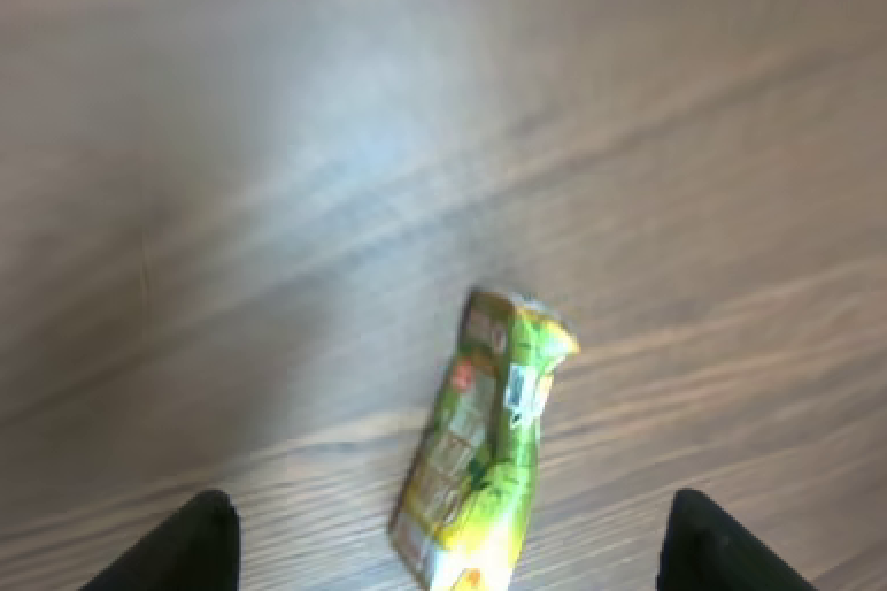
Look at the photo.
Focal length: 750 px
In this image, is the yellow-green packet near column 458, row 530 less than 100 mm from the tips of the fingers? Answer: no
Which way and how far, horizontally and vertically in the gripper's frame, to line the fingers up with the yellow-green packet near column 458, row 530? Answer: right 9 mm, down 167 mm
